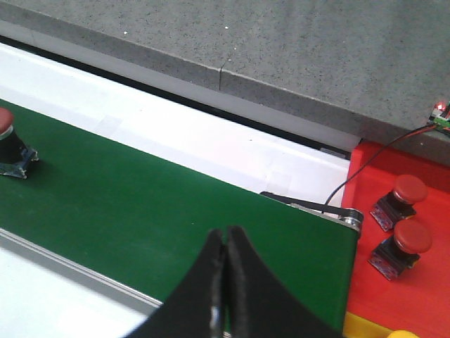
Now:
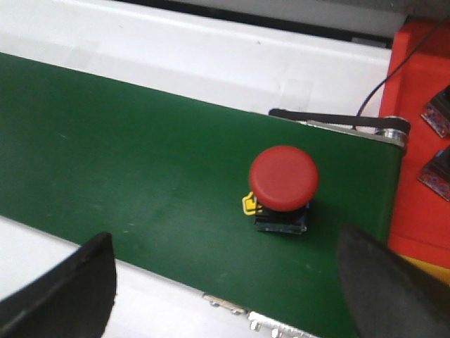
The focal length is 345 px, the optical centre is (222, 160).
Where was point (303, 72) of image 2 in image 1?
[284, 167]
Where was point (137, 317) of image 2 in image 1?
out of view
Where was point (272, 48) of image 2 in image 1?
[261, 146]
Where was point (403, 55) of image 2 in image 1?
[358, 166]
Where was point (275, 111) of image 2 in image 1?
[265, 193]
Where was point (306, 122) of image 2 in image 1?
[288, 204]
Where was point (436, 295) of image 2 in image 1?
on the gripper
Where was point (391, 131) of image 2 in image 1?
[350, 219]
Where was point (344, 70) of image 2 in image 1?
[314, 170]
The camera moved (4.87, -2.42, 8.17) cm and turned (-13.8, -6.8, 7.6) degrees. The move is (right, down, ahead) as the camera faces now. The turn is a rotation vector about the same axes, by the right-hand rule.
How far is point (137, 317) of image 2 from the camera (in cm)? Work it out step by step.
In image 1: out of view, so can't triangulate
Depth by eye ≈ 30.4 cm
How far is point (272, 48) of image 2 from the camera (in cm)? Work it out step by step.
In image 1: (261, 146)
Lens distortion: small
With the camera's turn undone = (261, 146) rotated by (13.8, 6.8, -7.6) degrees = (298, 51)
Shift in x = 298 - 272 = 26 px
Pixels from centre = 298 - 222 = 76 px
Depth = (focal length · move right - pixels from centre · move ahead) / shift = (345 · 4.87 - 76 · 8.17) / 26 = (1680.15 - 620.92) / 26 = 1059.23 / 26 = 40.7 cm
